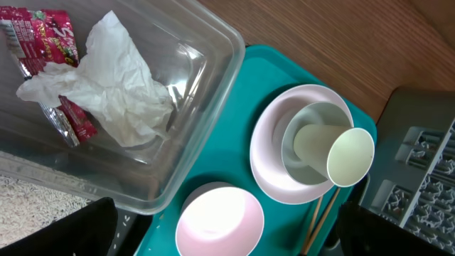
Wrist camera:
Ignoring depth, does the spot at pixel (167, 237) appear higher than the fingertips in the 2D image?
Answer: No.
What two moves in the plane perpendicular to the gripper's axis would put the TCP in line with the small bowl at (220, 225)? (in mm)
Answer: It's 11 mm to the left and 205 mm down in the gripper's frame.
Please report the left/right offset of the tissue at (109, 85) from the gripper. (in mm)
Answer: 123 mm to the left.
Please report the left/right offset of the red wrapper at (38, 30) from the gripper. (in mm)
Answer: 179 mm to the left.
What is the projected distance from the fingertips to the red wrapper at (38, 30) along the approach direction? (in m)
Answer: About 0.16 m along the axis.
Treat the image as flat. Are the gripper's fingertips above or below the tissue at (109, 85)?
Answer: The gripper's fingertips appear below the tissue at (109, 85) in the image.
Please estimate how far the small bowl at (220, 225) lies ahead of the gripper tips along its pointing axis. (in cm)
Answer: 17 cm.
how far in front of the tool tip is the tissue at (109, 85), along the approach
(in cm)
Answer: 16 cm more.
